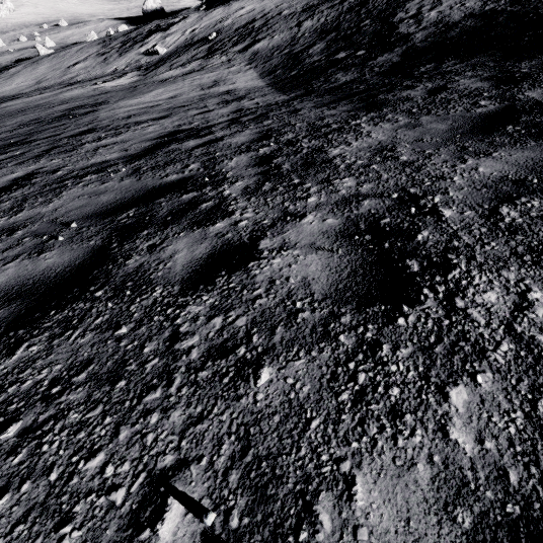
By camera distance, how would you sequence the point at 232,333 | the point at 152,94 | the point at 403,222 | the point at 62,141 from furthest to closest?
the point at 152,94
the point at 62,141
the point at 403,222
the point at 232,333

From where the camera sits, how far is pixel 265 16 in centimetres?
2354

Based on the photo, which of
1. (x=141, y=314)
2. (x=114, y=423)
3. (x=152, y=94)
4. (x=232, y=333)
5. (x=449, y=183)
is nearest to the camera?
(x=114, y=423)

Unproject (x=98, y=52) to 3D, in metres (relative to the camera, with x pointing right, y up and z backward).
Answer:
(-15.56, 19.59, -30.10)

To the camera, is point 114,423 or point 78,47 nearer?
point 114,423

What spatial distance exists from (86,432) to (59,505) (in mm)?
260

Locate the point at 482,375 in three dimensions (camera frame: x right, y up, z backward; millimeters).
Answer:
(793, -394, -1212)

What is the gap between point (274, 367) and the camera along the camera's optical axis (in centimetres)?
139

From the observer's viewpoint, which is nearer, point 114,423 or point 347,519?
point 347,519

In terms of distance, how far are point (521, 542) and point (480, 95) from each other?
19.6ft

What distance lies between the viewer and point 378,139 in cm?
413

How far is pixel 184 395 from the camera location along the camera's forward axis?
4.36 feet

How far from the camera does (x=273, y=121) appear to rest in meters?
6.57

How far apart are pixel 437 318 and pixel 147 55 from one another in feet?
105

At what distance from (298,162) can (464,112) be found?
8.03 feet

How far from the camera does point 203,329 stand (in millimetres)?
1662

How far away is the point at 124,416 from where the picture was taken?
1285mm

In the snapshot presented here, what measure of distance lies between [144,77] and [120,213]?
22.9 m

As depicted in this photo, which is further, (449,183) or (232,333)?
(449,183)

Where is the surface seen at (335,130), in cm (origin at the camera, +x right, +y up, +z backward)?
(94, 205, -491)

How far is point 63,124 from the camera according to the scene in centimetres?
1051

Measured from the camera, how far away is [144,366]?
151 cm

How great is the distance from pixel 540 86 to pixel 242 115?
5.59 m
